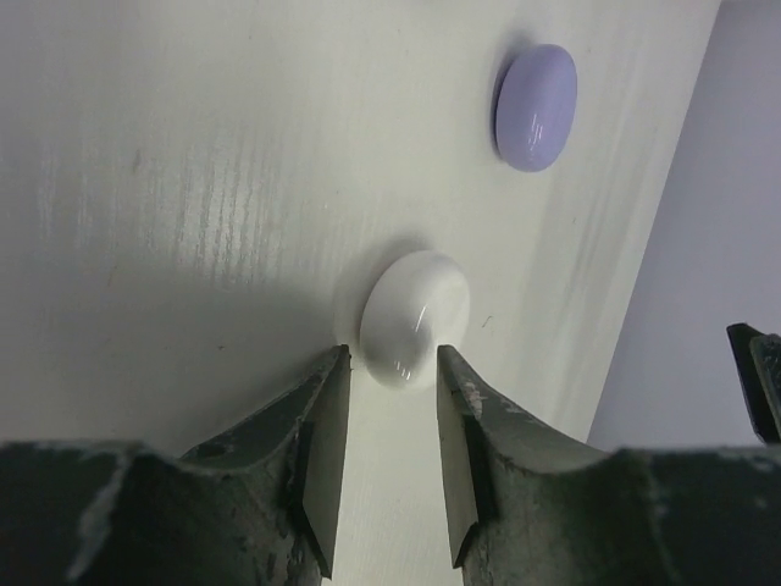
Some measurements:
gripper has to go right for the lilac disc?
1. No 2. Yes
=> 2.
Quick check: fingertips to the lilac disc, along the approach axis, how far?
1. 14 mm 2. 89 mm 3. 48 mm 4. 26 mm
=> 2.
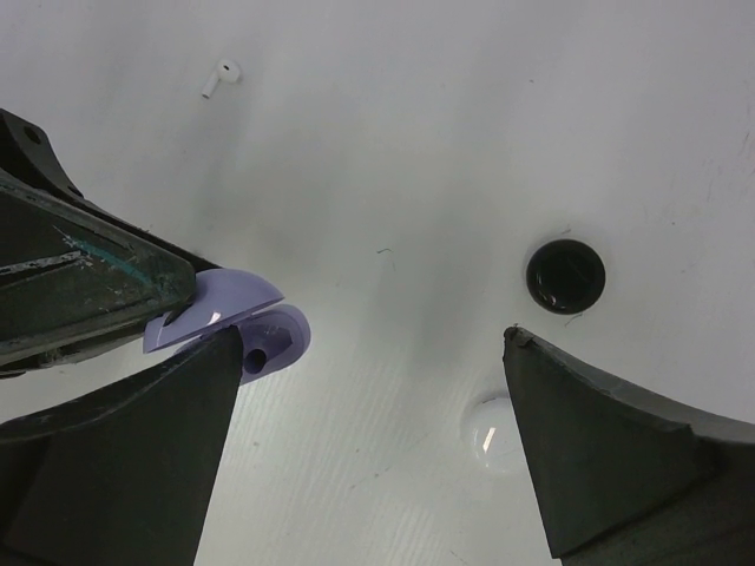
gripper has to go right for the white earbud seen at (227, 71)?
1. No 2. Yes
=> 1.
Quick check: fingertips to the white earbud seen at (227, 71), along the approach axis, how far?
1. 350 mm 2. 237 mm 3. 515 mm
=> 2.
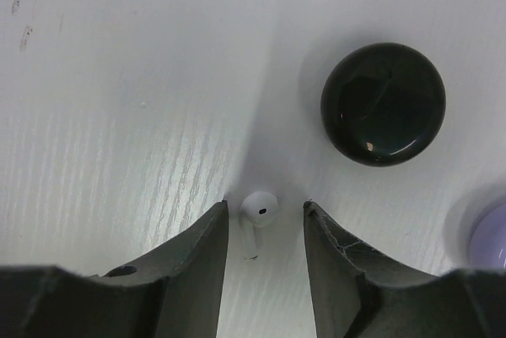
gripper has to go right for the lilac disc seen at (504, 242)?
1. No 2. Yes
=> 2.
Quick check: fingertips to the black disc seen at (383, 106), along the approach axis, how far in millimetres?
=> 19 mm
